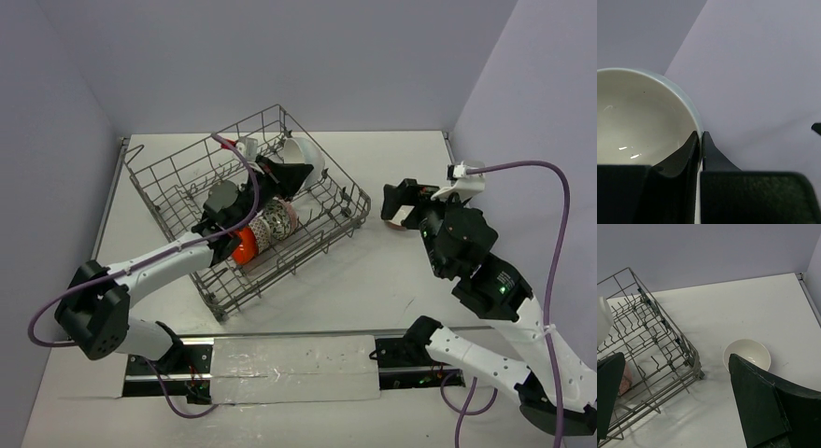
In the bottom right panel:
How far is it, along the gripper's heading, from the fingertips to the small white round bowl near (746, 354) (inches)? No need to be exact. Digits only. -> 8
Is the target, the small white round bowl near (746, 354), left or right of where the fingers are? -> right
